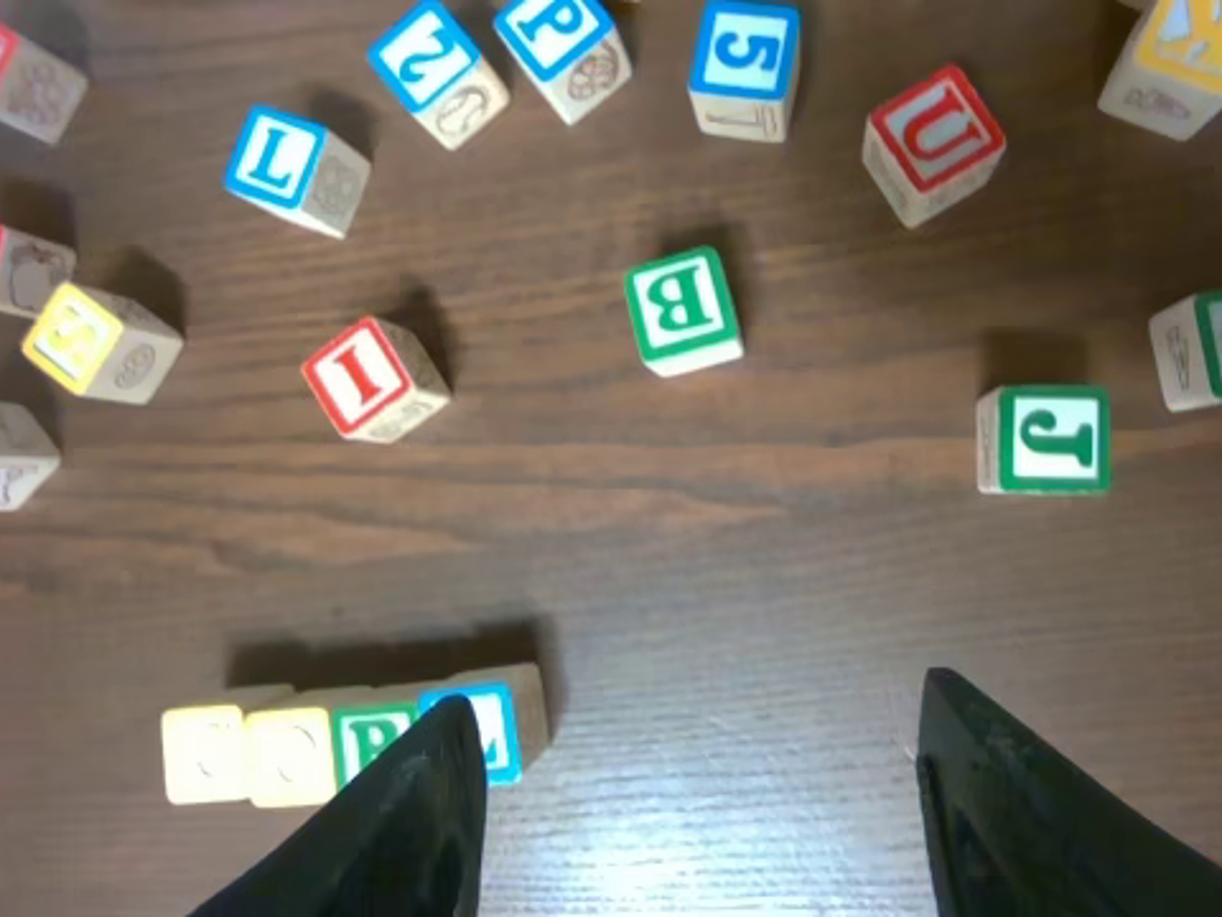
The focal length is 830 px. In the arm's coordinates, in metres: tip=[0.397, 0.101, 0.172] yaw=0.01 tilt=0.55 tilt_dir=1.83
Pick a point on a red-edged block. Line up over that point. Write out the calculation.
Red-edged block: at (370, 373)
Spot straight below the gripper: (760, 617)
Error right in the picture ≈ -0.122 m
Error up in the picture ≈ 0.078 m
Picture right, in the arm's axes = (cos(yaw), sin(yaw)) = (cos(0.01), sin(0.01)) = (1.000, 0.010)
Picture up, in the arm's axes = (-sin(yaw), cos(yaw)) = (-0.010, 1.000)
Move = error right × picture right + error up × picture up = -0.122 × (1.000, 0.010) + 0.078 × (-0.010, 1.000) = (-0.123, 0.077) m
New position = tip + move = (0.397, 0.101) + (-0.123, 0.077) = (0.274, 0.178) m
Length of the move = √((-0.123)² + 0.077²) = 0.145 m
Already lined up (within 0.02 m)? 0.145 ≥ 0.02, so no
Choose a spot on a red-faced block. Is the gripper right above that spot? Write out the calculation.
Red-faced block: at (935, 141)
Spot straight below the gripper: (760, 617)
Error right in the picture ≈ 0.053 m
Error up in the picture ≈ 0.141 m
Picture right, in the arm's axes = (cos(yaw), sin(yaw)) = (cos(0.01), sin(0.01)) = (1.000, 0.010)
Picture up, in the arm's axes = (-sin(yaw), cos(yaw)) = (-0.010, 1.000)
Move = error right × picture right + error up × picture up = 0.053 × (1.000, 0.010) + 0.141 × (-0.010, 1.000) = (0.052, 0.142) m
New position = tip + move = (0.397, 0.101) + (0.052, 0.142) = (0.449, 0.243) m
Length of the move = √(0.052² + 0.142²) = 0.151 m
Lined up (within 0.02 m)? 0.151 ≥ 0.02, so no
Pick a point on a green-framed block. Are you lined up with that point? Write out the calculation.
Green-framed block: at (681, 306)
Spot straight below the gripper: (760, 617)
Error right in the picture ≈ -0.021 m
Error up in the picture ≈ 0.095 m
Picture right, in the arm's axes = (cos(yaw), sin(yaw)) = (cos(0.01), sin(0.01)) = (1.000, 0.010)
Picture up, in the arm's axes = (-sin(yaw), cos(yaw)) = (-0.010, 1.000)
Move = error right × picture right + error up × picture up = -0.021 × (1.000, 0.010) + 0.095 × (-0.010, 1.000) = (-0.022, 0.095) m
New position = tip + move = (0.397, 0.101) + (-0.022, 0.095) = (0.375, 0.196) m
Length of the move = √((-0.022)² + 0.095²) = 0.098 m
Lined up (within 0.02 m)? 0.098 ≥ 0.02, so no
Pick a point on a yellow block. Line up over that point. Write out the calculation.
Yellow block: at (1202, 36)
Spot straight below the gripper: (760, 617)
Error right in the picture ≈ 0.128 m
Error up in the picture ≈ 0.168 m
Picture right, in the arm's axes = (cos(yaw), sin(yaw)) = (cos(0.01), sin(0.01)) = (1.000, 0.010)
Picture up, in the arm's axes = (-sin(yaw), cos(yaw)) = (-0.010, 1.000)
Move = error right × picture right + error up × picture up = 0.128 × (1.000, 0.010) + 0.168 × (-0.010, 1.000) = (0.126, 0.169) m
New position = tip + move = (0.397, 0.101) + (0.126, 0.169) = (0.523, 0.270) m
Length of the move = √(0.126² + 0.169²) = 0.211 m
Already lined up (within 0.02 m)? 0.211 ≥ 0.02, so no
